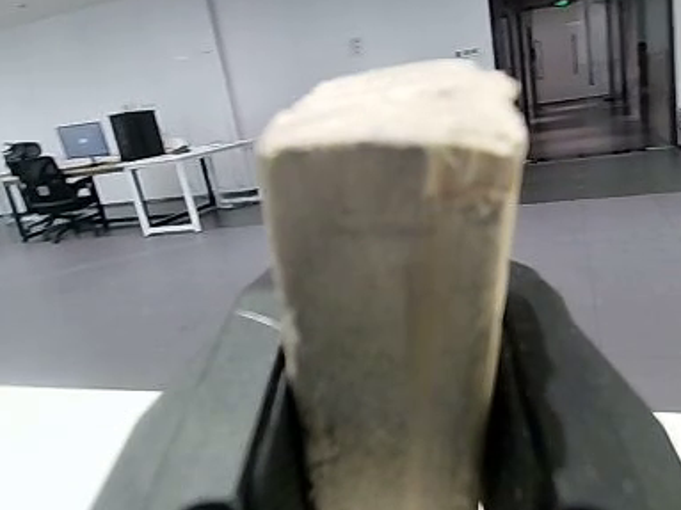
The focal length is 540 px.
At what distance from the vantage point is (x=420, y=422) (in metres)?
0.064

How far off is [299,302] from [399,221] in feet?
0.048

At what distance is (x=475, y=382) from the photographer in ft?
0.204

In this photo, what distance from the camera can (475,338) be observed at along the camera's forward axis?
0.195ft

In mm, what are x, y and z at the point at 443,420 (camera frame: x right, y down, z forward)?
(12, 20, 64)

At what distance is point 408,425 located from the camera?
0.065m

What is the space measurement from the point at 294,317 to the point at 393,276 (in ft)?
0.041

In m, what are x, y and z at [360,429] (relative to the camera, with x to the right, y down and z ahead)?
(0.002, 0.021, 0.066)

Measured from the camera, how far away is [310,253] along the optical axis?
57 mm

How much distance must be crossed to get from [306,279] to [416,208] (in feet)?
0.047

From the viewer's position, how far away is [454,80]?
0.062 metres

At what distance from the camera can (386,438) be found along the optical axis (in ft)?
0.215

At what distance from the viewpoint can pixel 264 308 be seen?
72mm

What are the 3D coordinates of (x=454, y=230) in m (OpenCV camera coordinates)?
(0.012, -0.003, 0.054)

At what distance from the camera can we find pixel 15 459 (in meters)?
0.547
